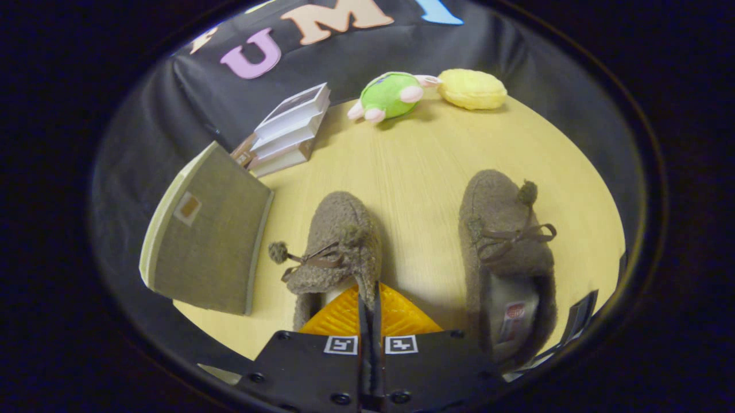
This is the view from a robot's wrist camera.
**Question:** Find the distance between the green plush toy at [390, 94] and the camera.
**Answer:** about 29.8 cm

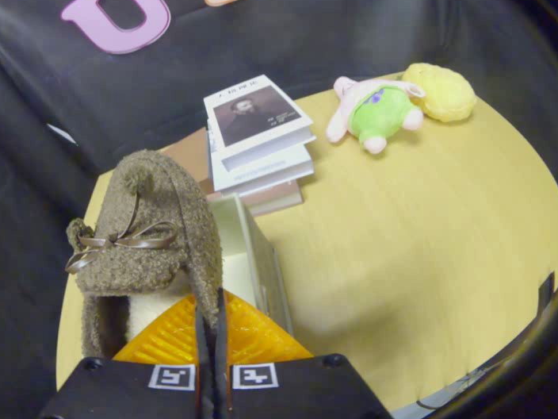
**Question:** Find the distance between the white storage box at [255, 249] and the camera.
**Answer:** about 24.7 cm

